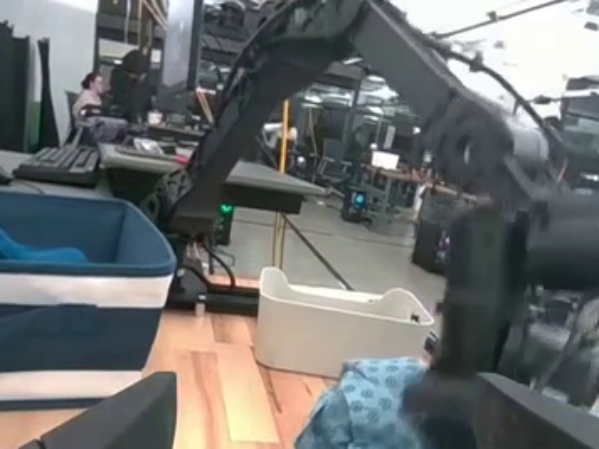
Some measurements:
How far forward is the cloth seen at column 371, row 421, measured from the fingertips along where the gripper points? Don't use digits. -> twenty-two centimetres
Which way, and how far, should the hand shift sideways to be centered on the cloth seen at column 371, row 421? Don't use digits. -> right five centimetres
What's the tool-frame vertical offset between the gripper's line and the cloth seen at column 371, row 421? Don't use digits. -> down fifteen centimetres
